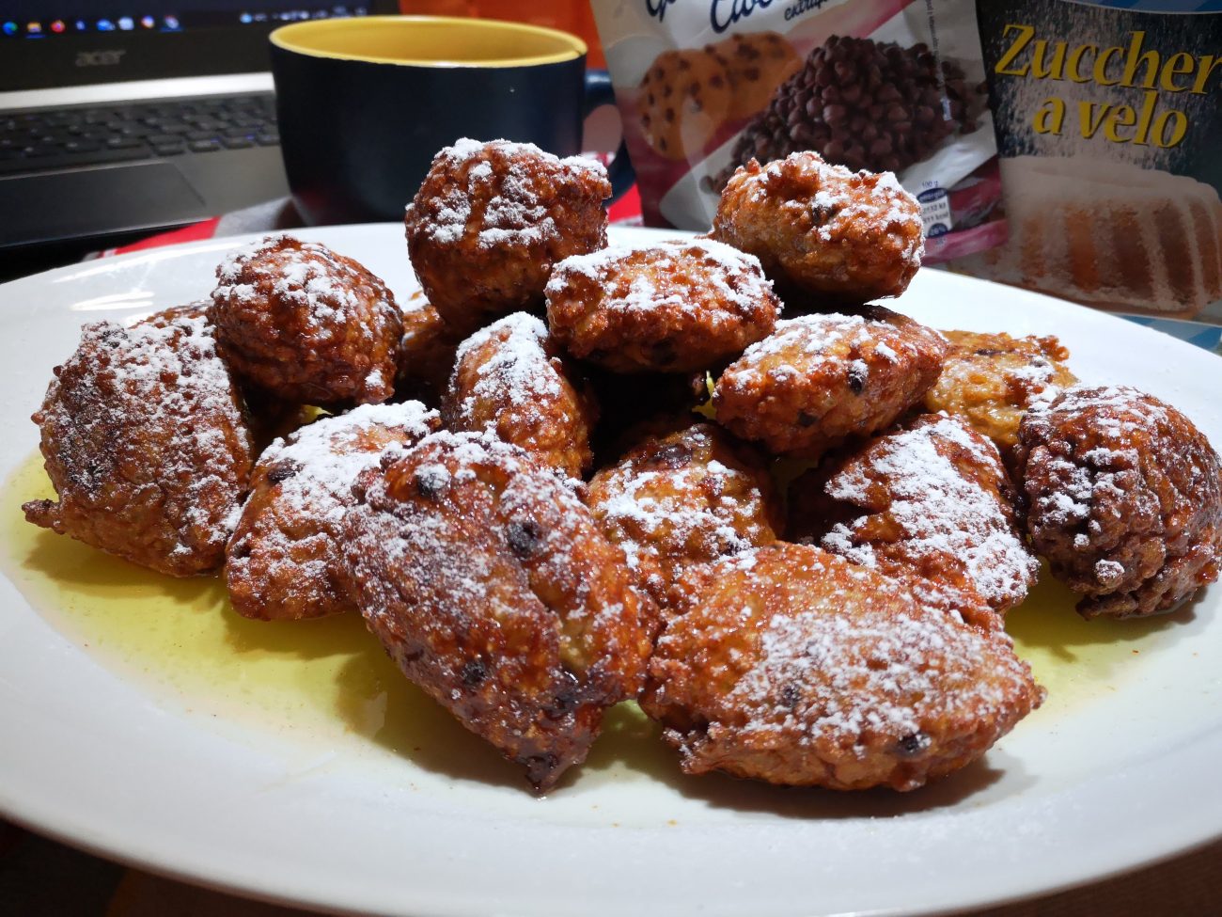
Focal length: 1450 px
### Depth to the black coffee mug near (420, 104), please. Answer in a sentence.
Its depth is about 377 millimetres.

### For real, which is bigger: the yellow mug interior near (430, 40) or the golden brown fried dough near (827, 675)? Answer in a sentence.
I think the yellow mug interior.

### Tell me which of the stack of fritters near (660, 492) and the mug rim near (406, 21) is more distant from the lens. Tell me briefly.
Looks like the mug rim.

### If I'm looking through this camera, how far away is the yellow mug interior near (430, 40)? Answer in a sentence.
Its depth is about 422 millimetres.

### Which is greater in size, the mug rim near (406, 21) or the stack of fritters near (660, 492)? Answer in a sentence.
It's the stack of fritters.

